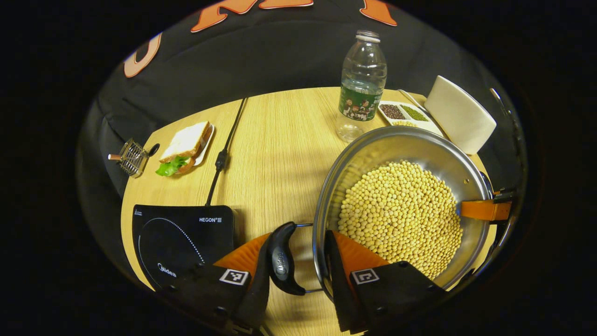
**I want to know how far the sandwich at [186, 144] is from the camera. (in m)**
Roughly 0.225 meters.

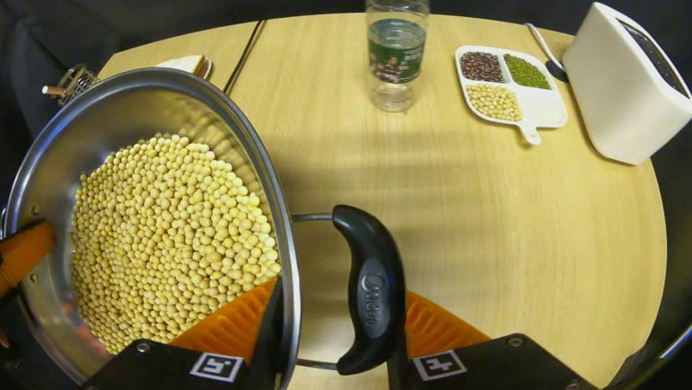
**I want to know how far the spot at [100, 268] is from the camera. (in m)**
Roughly 0.172 meters.

